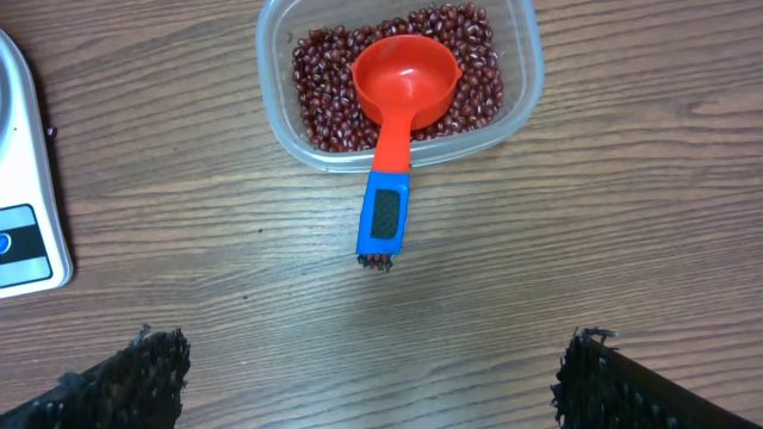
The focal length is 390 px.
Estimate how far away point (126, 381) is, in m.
0.072
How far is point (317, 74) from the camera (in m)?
0.263
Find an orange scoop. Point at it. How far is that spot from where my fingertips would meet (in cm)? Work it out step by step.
Where the fingertips would meet: at (377, 354), depth ≈ 9.5 cm
Orange scoop: at (407, 72), depth ≈ 26.4 cm
Ahead = object depth − fingertip depth = 26.4 − 9.5 = 16.9 cm
Right of the fingertips ≈ 2.0 cm
Down from the fingertips ≈ -13.1 cm
Distance = √(ahead² + right² + down²) = √(16.9² + 2.0² + (-13.1)²) = 21.5 cm
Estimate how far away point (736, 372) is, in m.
0.288
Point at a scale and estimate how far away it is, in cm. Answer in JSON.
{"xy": [36, 261], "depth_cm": 27.6}
